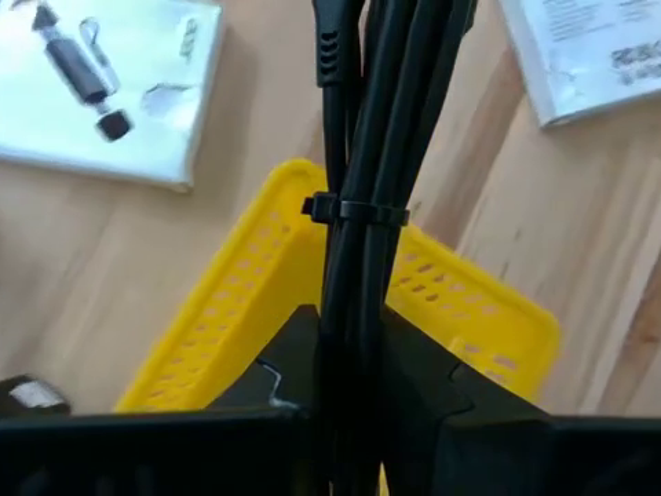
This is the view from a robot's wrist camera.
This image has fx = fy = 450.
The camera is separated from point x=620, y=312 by 217mm.
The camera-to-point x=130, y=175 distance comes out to 194mm.
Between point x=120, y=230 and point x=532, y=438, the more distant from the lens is point x=120, y=230.
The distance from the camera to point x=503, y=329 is 157mm.
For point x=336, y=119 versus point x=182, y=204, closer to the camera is point x=336, y=119.
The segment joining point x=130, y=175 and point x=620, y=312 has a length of 237mm.
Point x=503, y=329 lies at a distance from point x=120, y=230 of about 171mm.
